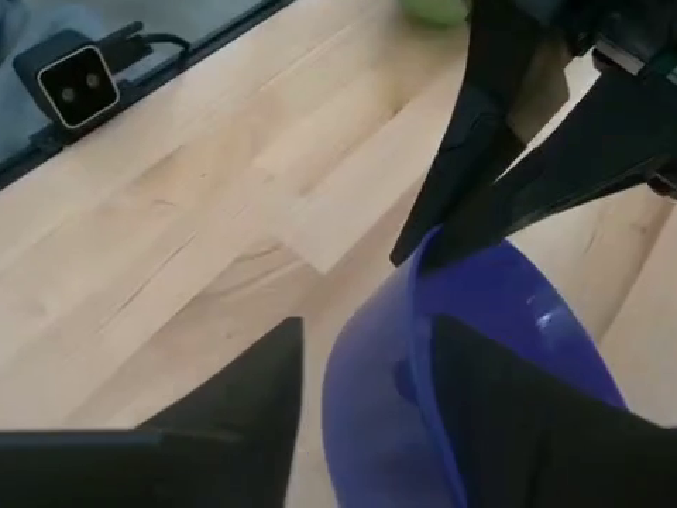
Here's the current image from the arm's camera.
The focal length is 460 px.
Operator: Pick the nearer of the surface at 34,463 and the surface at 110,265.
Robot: The surface at 34,463.
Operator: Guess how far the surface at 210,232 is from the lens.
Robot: 269mm.
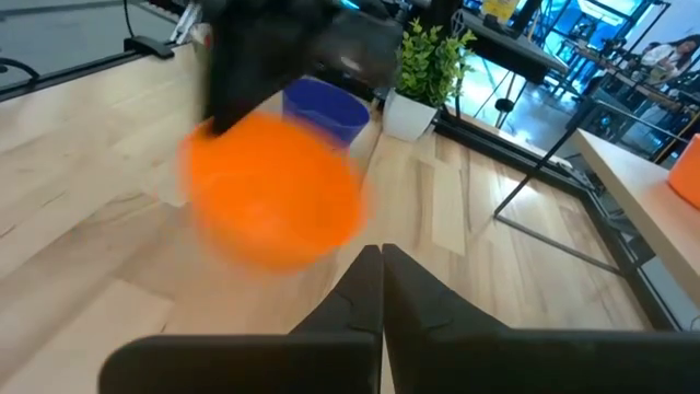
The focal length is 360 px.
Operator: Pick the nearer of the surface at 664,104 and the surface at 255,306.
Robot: The surface at 255,306.
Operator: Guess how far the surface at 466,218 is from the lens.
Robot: 451mm.
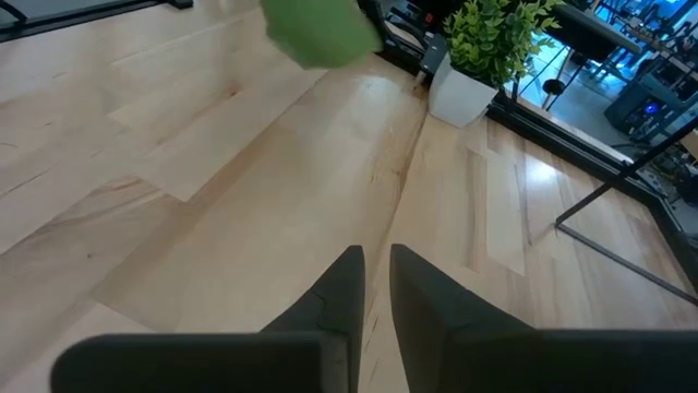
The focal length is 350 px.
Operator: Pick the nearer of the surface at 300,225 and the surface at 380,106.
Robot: The surface at 300,225.
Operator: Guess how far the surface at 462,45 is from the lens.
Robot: 402mm.
